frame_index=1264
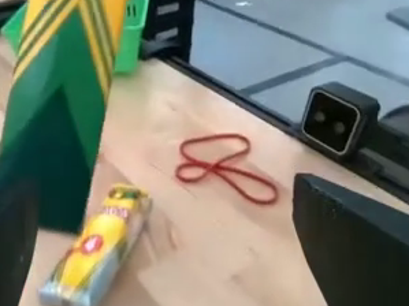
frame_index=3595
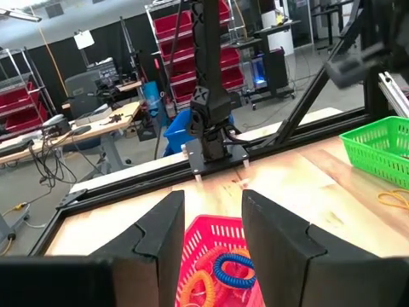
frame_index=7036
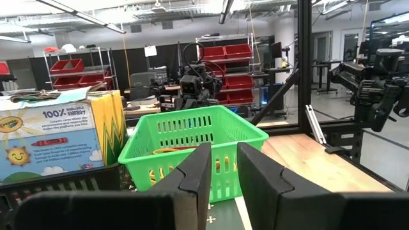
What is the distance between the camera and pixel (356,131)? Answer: The depth is 75.5cm.
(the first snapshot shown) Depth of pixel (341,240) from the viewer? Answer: Maybe 9.3cm.
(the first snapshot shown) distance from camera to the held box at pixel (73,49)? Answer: 10.4cm, roughly.
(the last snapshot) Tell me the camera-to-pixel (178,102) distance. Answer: That's 58.6cm.
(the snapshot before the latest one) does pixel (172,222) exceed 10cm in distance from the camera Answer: no
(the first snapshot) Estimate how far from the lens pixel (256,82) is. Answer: Pixel (256,82) sits about 230.5cm away.
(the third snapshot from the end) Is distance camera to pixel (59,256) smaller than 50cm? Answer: yes
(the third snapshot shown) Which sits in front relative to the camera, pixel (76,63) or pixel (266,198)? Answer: Pixel (266,198), by the look of it.
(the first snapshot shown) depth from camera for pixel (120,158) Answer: Approximately 36.3cm.
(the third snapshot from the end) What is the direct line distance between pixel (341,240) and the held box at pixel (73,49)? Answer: roughly 7.3cm
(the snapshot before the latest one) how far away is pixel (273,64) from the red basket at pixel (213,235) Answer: I'd say 343.2cm.
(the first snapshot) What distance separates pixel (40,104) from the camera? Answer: Estimated at 10.4cm.
